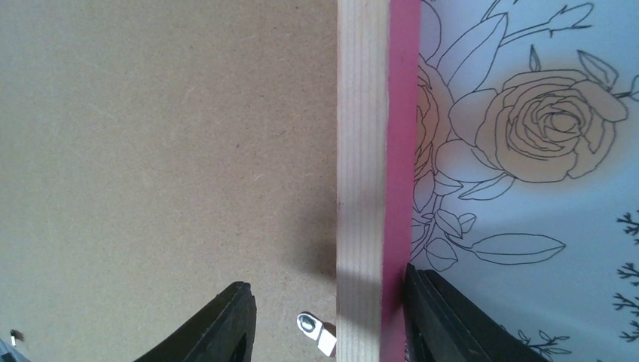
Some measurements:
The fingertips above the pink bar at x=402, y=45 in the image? No
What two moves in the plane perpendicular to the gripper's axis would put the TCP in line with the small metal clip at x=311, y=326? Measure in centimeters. Left by 0.6 centimeters, down by 3.1 centimeters
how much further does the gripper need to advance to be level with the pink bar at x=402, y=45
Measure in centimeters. 1.7 centimeters
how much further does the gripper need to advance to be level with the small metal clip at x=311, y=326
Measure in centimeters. 1.7 centimeters
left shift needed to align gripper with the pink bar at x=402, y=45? No
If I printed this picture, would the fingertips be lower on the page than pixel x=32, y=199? Yes
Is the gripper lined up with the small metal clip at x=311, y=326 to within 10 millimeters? No
